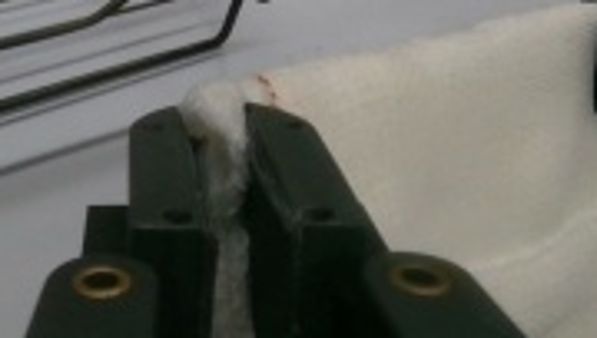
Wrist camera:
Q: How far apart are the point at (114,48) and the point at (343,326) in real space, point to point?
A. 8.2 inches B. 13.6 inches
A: A
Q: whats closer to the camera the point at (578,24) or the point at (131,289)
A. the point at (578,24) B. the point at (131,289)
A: B
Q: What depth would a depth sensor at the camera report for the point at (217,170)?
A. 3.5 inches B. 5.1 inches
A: A
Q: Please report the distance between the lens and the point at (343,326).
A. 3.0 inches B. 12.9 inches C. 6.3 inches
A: A
